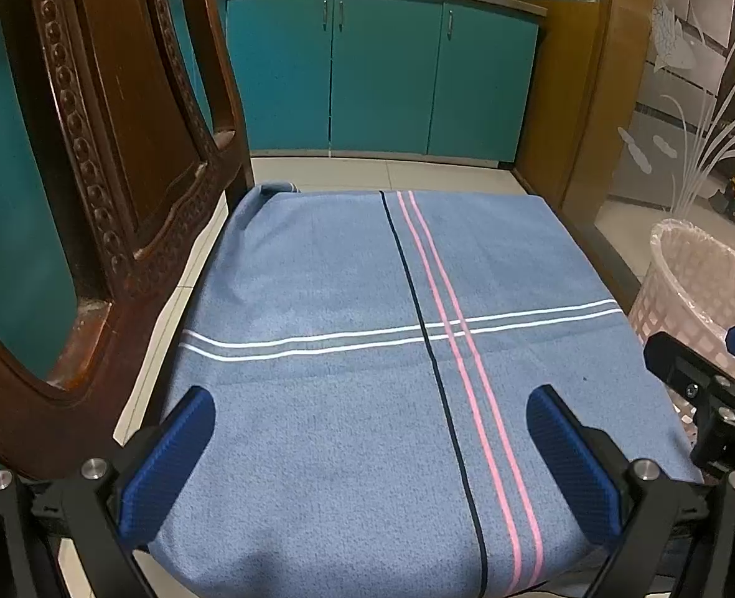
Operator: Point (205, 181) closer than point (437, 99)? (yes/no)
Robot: yes
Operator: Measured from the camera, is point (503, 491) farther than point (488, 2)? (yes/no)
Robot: no
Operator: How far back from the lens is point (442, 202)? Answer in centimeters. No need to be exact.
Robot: 45cm
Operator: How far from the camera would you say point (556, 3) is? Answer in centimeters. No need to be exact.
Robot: 103cm
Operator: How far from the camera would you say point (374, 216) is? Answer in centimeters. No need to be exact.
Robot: 42cm
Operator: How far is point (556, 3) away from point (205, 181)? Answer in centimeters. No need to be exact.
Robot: 157cm
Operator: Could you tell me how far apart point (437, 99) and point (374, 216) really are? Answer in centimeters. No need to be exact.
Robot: 124cm
